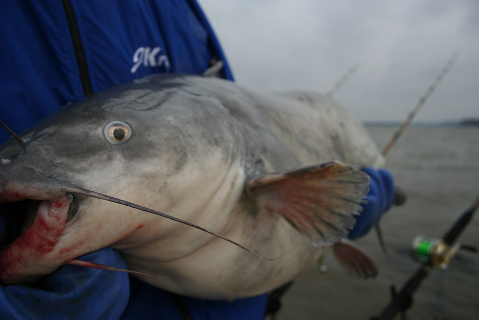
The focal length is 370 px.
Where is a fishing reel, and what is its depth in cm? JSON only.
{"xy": [434, 251], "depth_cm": 61.7}
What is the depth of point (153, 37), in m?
0.406
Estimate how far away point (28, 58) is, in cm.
31.7
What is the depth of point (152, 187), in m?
0.254
